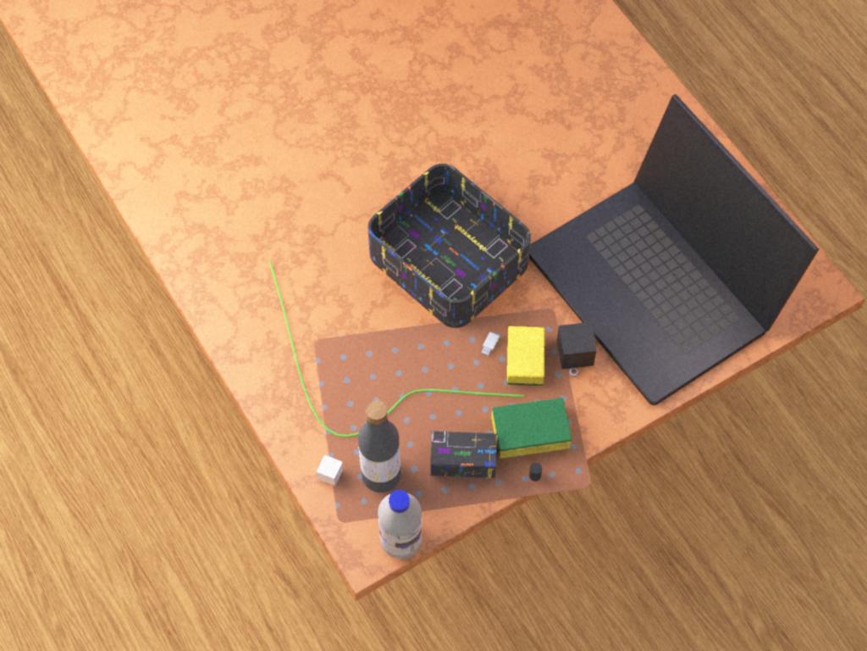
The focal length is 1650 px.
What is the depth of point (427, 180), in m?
2.699
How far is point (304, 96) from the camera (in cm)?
285.6
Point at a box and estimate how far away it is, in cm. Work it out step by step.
Pixel: (463, 454)
Edge pixels: (431, 453), (496, 455)
Size in pixels = √((496 - 431)² + (455 - 453)²) = 65 px
Physical size ≈ 9.7 cm
Distance = focal length · physical size / size in pixels = 1650 · 9.7 / 65 = 246.2 cm
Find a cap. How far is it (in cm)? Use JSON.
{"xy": [535, 471], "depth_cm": 249.0}
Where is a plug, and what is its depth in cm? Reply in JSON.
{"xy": [489, 343], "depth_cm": 261.7}
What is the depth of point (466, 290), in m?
2.669
